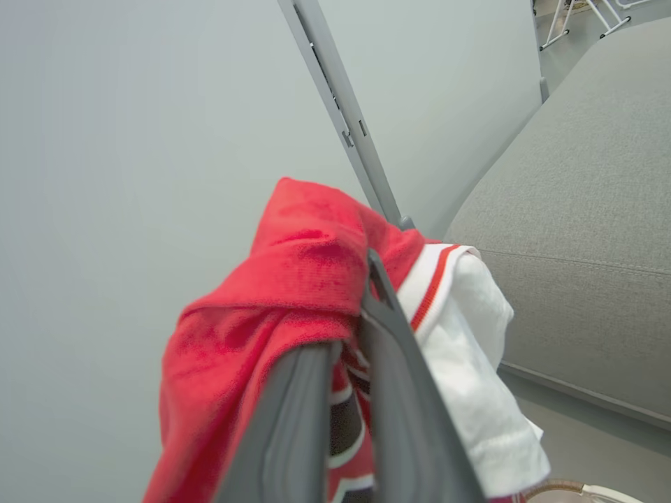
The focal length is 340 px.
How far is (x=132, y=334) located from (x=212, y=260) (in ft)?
0.568

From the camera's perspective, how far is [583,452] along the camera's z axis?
0.522m

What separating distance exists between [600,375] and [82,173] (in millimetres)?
775

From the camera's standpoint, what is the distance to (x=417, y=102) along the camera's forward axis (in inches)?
34.20

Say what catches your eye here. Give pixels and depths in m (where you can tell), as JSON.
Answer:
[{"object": "grey seat", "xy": [626, 209], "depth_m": 0.412}, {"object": "clothing", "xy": [305, 244]}]

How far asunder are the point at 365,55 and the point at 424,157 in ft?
0.994

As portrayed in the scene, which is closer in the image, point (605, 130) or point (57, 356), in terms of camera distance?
point (57, 356)

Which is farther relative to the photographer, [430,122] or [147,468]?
[430,122]

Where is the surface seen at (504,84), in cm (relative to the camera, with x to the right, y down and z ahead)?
(56.6, -55.8, 111.5)

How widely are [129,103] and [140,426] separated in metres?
0.516

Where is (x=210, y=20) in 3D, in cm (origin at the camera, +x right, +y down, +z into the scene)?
(-19.9, -36.8, 53.8)

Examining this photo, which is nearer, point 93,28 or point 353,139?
point 93,28

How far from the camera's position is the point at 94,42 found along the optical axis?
448 millimetres

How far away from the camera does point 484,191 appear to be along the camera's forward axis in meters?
0.607

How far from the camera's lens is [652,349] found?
373 mm

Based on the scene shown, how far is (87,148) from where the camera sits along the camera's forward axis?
1.517ft

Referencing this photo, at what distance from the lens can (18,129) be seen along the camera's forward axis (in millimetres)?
411

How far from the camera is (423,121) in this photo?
0.894 meters
